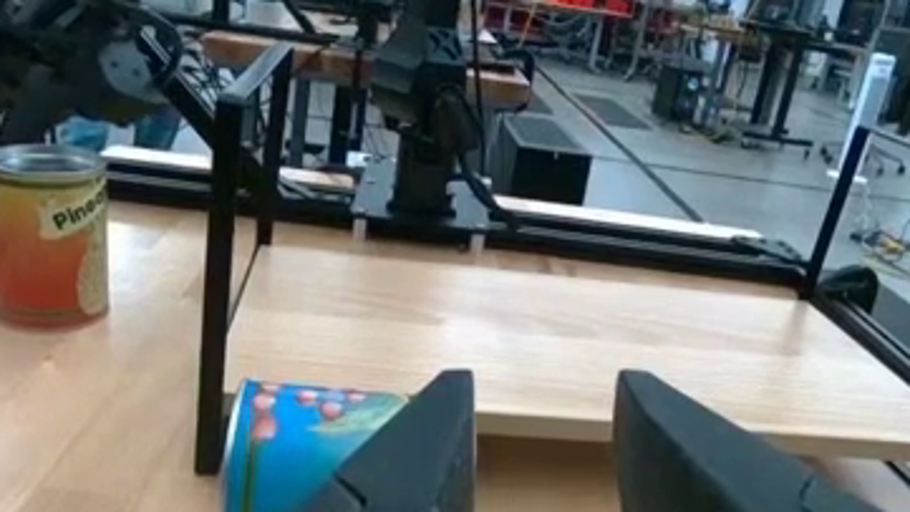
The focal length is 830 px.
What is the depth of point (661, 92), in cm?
410.8
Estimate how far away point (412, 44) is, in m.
0.69
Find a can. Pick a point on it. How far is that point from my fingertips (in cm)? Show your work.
Where the fingertips would meet: pixel (560, 424), depth ≈ 10.9 cm
Can: pixel (49, 177), depth ≈ 45.8 cm
Forward = object depth − fingertip depth = 45.8 − 10.9 = 34.9 cm
Right of the fingertips ≈ -25.2 cm
Down from the fingertips ≈ -7.8 cm
Distance = √(forward² + right² + down²) = √(34.9² + (-25.2)² + (-7.8)²) = 43.7 cm
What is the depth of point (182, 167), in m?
0.80
